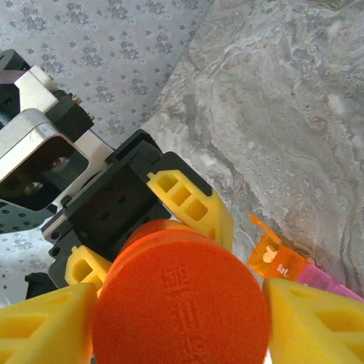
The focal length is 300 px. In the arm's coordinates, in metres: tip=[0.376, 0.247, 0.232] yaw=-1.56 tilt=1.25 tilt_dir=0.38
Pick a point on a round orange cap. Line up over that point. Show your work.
Round orange cap: pixel (183, 303)
Where the gripper would land: (179, 294)
Gap right in the picture ≈ 0.011 m
Gap up in the picture ≈ -0.006 m
Picture right, in the arm's axes = (cos(yaw), sin(yaw)) = (cos(-1.56), sin(-1.56)) = (0.011, -1.000)
Picture up, in the arm's axes = (-sin(yaw), cos(yaw)) = (1.000, 0.011)
Move = gap right · picture right + gap up · picture up = 0.011 · (0.011, -1.000) + (-0.006) · (1.000, 0.011) = (-0.006, -0.011) m
Goal = tip + move = (0.376, 0.247) + (-0.006, -0.011) = (0.370, 0.236) m
Distance to move = √((-0.006)² + (-0.011)²) = 0.013 m
Lined up already (within 0.02 m)? 0.013 < 0.02, so yes
